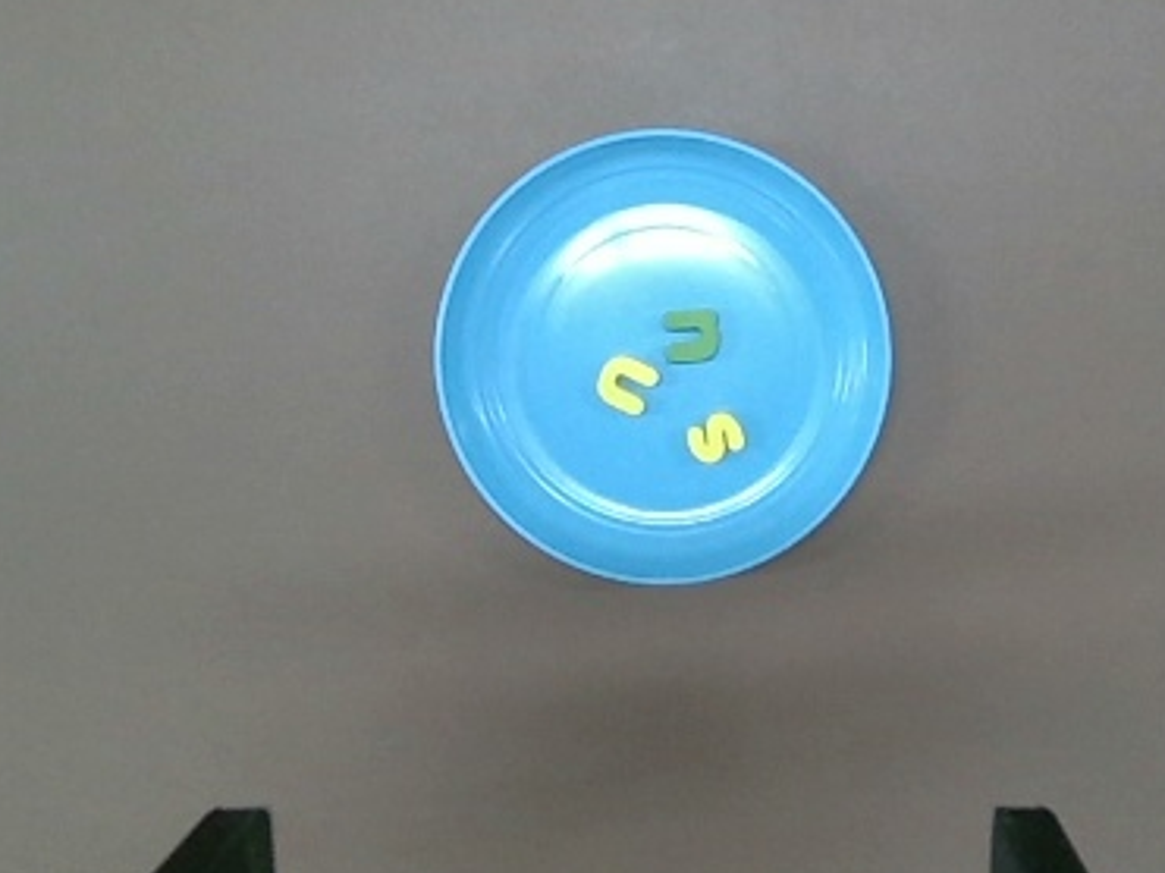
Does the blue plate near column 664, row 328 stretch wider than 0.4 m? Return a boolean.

false

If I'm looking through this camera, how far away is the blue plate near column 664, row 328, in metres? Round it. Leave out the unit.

0.54

